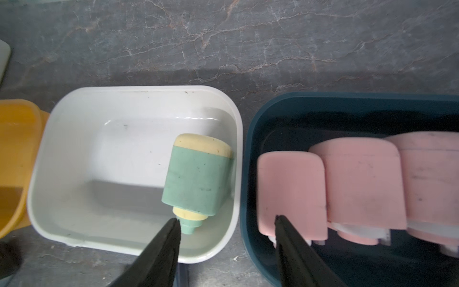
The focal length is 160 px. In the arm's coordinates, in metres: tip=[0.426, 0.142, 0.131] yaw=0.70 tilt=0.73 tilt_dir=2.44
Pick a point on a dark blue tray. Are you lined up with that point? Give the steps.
Dark blue tray: at (298, 120)
Spot straight below the gripper: (235, 213)
Error right in the picture ~ 0.079 m
Error up in the picture ~ 0.101 m
Picture right, in the arm's axes = (cos(yaw), sin(yaw)) = (cos(0.70), sin(0.70)) = (0.765, 0.644)
Picture up, in the arm's axes = (-sin(yaw), cos(yaw)) = (-0.644, 0.765)
Move = error right * picture right + error up * picture up = 0.079 * (0.765, 0.644) + 0.101 * (-0.644, 0.765) = (-0.005, 0.128) m
Goal = tip + move = (0.426, 0.142) + (-0.005, 0.128) = (0.421, 0.270) m
Length of the move = sqrt((-0.005)**2 + 0.128**2) = 0.128 m
Lined up (within 0.02 m)? 0.128 >= 0.02, so no
